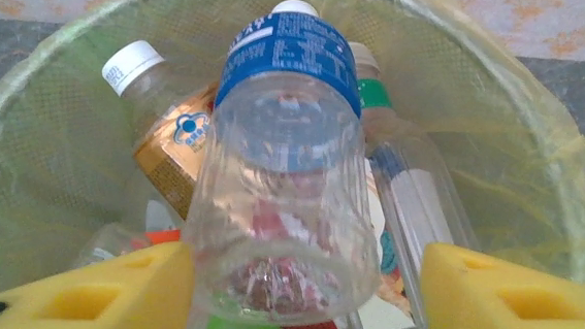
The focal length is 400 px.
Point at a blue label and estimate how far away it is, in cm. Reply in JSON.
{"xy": [296, 42], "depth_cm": 14.4}
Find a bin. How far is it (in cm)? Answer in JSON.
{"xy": [53, 168], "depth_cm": 20.7}
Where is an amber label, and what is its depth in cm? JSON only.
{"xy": [170, 156], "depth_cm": 19.4}
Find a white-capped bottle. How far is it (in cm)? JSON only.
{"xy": [278, 231], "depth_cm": 10.3}
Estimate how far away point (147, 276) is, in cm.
7.2
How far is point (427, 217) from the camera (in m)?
0.157
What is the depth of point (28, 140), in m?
0.193
